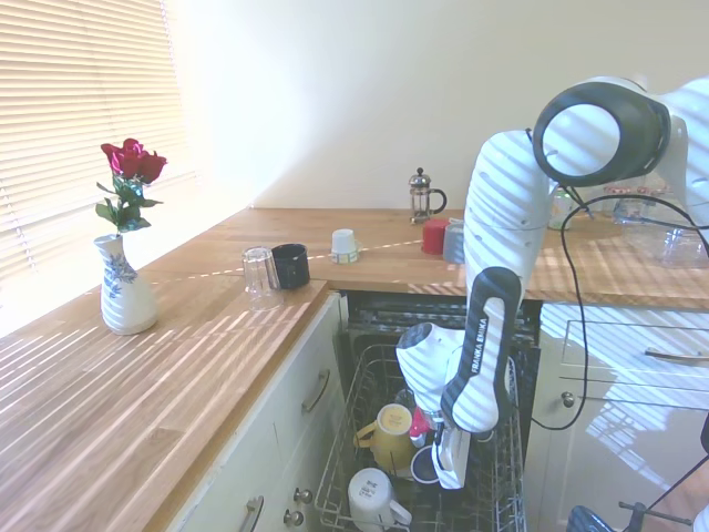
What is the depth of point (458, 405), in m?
0.626
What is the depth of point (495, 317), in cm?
58.2
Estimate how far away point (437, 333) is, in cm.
72.0
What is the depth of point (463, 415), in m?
0.625
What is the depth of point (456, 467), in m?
0.726
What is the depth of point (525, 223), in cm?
56.7
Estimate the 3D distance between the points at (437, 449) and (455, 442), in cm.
5.4
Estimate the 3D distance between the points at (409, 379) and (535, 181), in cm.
37.4
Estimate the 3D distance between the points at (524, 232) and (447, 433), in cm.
38.0
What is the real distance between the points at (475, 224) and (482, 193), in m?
0.044
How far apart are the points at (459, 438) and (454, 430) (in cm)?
2.8
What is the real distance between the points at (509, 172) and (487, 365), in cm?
25.9
